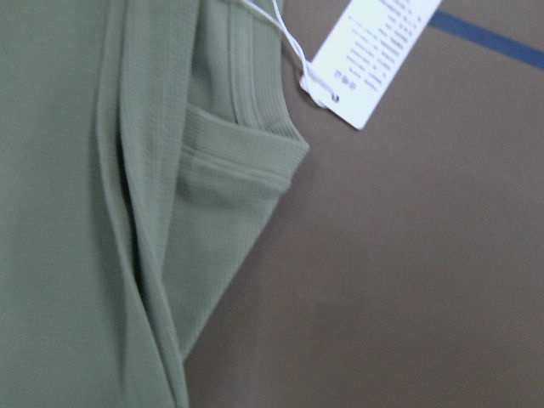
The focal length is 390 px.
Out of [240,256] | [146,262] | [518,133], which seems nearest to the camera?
[146,262]

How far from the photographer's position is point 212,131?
18.7 cm

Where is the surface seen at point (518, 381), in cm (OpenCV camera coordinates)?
(13.6, 9.9, 21.7)

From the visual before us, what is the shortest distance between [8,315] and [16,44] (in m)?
0.119

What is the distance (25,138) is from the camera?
0.173 metres

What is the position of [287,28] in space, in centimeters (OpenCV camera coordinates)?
(0.7, -8.8, 19.9)

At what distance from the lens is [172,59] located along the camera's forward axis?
0.182 metres

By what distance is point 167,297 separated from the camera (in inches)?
7.19

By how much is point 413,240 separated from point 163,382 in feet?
0.456

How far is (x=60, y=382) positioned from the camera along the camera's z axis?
17.1cm

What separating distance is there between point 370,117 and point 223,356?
0.462ft

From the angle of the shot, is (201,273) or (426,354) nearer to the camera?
(201,273)

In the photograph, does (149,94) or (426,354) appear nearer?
(149,94)

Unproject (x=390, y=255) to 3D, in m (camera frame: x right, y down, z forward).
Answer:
(0.061, 0.028, 0.205)

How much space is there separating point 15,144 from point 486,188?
236 millimetres

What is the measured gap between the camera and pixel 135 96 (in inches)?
6.91

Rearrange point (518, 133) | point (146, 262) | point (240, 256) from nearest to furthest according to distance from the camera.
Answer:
point (146, 262) < point (240, 256) < point (518, 133)

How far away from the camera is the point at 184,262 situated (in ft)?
0.604

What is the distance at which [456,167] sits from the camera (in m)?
0.214

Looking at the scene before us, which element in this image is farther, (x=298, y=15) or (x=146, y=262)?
(x=298, y=15)

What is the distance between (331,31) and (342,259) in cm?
11.8

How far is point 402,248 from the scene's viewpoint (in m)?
0.207

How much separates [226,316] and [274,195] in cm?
6.3
